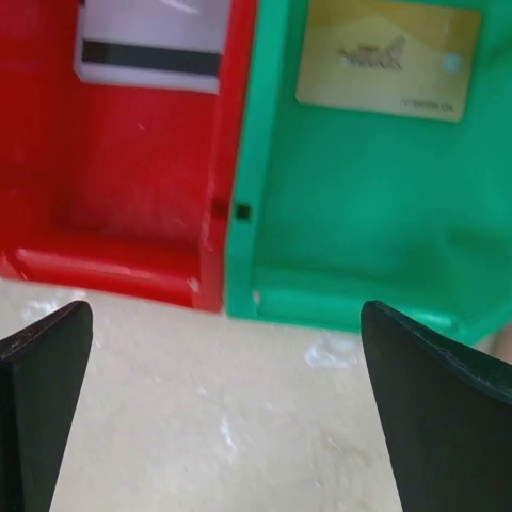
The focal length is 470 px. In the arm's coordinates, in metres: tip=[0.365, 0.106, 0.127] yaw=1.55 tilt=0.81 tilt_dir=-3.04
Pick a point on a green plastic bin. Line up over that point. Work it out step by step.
Green plastic bin: at (396, 208)
Where the gripper would land: (241, 287)
Offset right in the image ≈ 0.077 m
Offset up in the image ≈ 0.035 m
Image right, in the arm's axes = (cos(yaw), sin(yaw)) = (cos(1.55), sin(1.55)) = (0.021, 1.000)
Image up, in the arm's axes = (-sin(yaw), cos(yaw)) = (-1.000, 0.021)
Move = offset right * image right + offset up * image up = 0.077 * (0.021, 1.000) + 0.035 * (-1.000, 0.021) = (-0.033, 0.078) m
New position = tip + move = (0.365, 0.106) + (-0.033, 0.078) = (0.332, 0.184) m
Length of the move = sqrt((-0.033)^2 + 0.078^2) = 0.085 m
Lined up before the move (within 0.02 m)? 0.085 >= 0.02, so no
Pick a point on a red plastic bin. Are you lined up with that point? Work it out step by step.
Red plastic bin: at (88, 165)
Where the gripper would land: (241, 287)
Offset right in the image ≈ -0.092 m
Offset up in the image ≈ 0.059 m
Image right, in the arm's axes = (cos(yaw), sin(yaw)) = (cos(1.55), sin(1.55)) = (0.021, 1.000)
Image up, in the arm's axes = (-sin(yaw), cos(yaw)) = (-1.000, 0.021)
Move = offset right * image right + offset up * image up = -0.092 * (0.021, 1.000) + 0.059 * (-1.000, 0.021) = (-0.061, -0.091) m
New position = tip + move = (0.365, 0.106) + (-0.061, -0.091) = (0.304, 0.015) m
Length of the move = sqrt((-0.061)^2 + (-0.091)^2) = 0.110 m
Lined up (within 0.02 m)? 0.110 >= 0.02, so no
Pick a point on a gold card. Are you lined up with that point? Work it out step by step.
Gold card: at (386, 61)
Where the gripper would land: (241, 287)
Offset right in the image ≈ 0.069 m
Offset up in the image ≈ 0.109 m
Image right, in the arm's axes = (cos(yaw), sin(yaw)) = (cos(1.55), sin(1.55)) = (0.021, 1.000)
Image up, in the arm's axes = (-sin(yaw), cos(yaw)) = (-1.000, 0.021)
Move = offset right * image right + offset up * image up = 0.069 * (0.021, 1.000) + 0.109 * (-1.000, 0.021) = (-0.108, 0.071) m
New position = tip + move = (0.365, 0.106) + (-0.108, 0.071) = (0.257, 0.177) m
Length of the move = sqrt((-0.108)^2 + 0.071^2) = 0.129 m
Lined up (within 0.02 m)? 0.129 >= 0.02, so no
